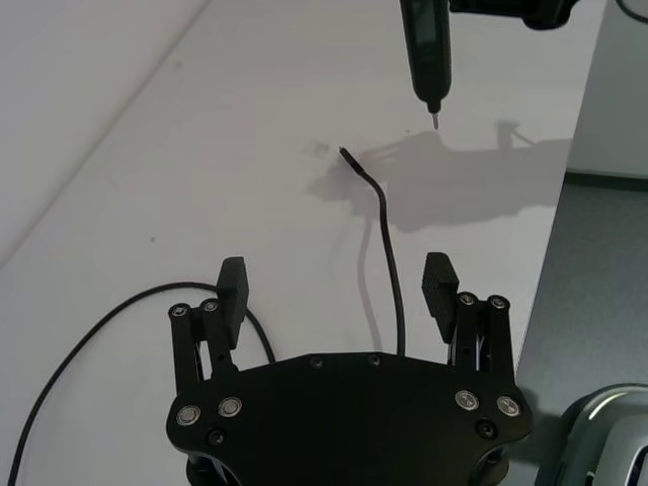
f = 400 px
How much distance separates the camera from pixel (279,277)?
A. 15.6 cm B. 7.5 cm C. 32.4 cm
C
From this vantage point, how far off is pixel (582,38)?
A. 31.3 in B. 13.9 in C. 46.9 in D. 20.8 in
B
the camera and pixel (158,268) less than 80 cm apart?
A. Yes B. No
A
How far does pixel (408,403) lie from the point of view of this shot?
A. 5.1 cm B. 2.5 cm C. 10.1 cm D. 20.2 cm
C
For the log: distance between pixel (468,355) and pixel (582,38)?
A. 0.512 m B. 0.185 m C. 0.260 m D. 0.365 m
D
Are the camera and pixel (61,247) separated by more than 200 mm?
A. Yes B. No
A
